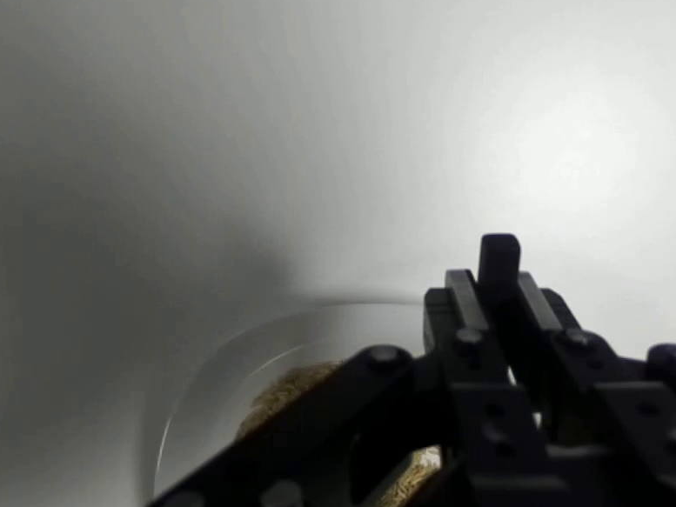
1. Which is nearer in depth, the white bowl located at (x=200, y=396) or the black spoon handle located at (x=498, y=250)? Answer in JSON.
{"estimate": "black spoon handle"}
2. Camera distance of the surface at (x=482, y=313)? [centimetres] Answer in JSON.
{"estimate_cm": 13.6}
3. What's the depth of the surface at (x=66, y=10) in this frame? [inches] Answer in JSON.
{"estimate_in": 11.3}
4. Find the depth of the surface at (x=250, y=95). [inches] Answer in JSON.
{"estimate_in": 11.5}
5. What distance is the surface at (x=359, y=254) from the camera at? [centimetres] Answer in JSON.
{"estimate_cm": 30.2}
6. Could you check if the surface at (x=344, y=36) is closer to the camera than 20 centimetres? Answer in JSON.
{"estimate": false}
